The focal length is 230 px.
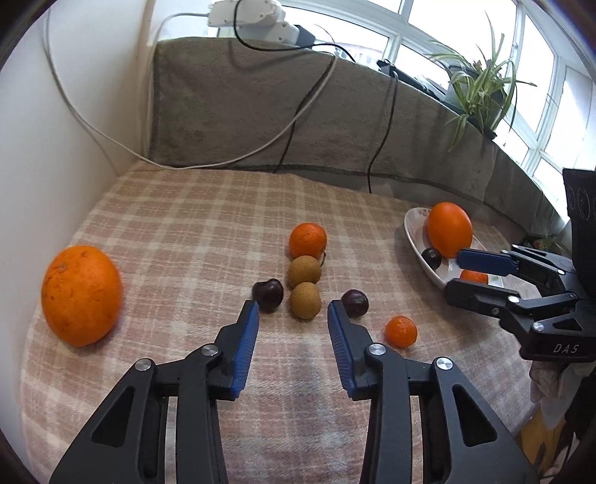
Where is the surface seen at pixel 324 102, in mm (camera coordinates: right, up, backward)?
(43, 204, -274)

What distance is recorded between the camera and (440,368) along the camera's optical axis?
0.197 ft

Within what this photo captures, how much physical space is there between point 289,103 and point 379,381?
0.321 metres

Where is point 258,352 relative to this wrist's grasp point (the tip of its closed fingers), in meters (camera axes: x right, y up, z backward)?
(-0.024, -0.036, -0.013)

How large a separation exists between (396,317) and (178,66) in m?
0.389

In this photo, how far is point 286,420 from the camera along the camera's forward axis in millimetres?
112

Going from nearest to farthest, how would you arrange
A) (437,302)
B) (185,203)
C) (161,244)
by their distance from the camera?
1. (161,244)
2. (437,302)
3. (185,203)

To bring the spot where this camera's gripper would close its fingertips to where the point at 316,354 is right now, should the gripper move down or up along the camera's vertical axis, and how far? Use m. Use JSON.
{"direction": "down", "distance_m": 0.042}

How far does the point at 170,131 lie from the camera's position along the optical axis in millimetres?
274

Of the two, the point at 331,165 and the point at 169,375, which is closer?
the point at 169,375

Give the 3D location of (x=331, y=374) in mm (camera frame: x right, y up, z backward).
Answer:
(26, -88, -141)

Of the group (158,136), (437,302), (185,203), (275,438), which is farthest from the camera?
(158,136)

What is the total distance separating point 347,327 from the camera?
3.69 inches

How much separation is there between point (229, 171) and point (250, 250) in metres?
0.152

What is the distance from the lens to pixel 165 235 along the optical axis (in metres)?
0.198

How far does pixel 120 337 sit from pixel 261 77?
323 millimetres

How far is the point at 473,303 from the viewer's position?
0.346ft

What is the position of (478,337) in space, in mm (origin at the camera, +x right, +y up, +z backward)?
(209, -101, -181)

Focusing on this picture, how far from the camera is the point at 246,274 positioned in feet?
0.621

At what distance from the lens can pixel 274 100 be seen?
0.266m

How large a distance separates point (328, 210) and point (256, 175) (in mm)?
110

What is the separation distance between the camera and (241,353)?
0.079 m

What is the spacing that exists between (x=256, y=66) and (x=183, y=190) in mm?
190

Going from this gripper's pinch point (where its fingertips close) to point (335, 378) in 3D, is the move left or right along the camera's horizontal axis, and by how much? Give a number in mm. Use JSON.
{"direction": "right", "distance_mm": 29}

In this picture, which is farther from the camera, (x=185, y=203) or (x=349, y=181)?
(x=349, y=181)

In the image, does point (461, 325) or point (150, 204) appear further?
point (150, 204)

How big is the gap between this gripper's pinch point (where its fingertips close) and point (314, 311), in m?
0.040
